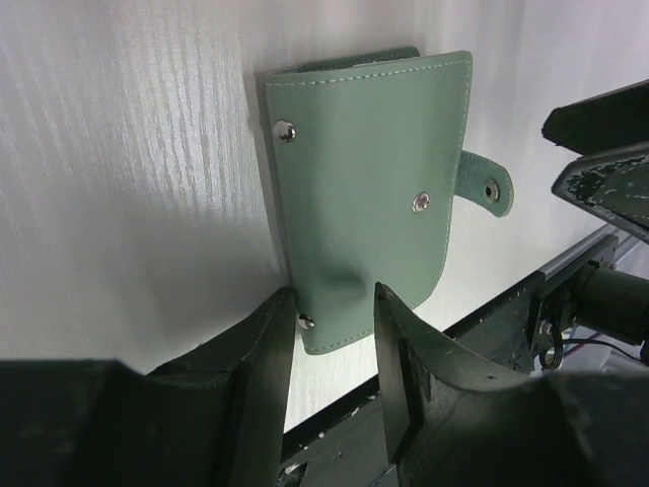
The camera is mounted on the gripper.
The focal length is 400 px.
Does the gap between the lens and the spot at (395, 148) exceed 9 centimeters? yes
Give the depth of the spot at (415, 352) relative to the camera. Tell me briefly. It's about 8.3 centimeters away.
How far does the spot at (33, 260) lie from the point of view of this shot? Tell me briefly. Roughly 9.5 centimeters.
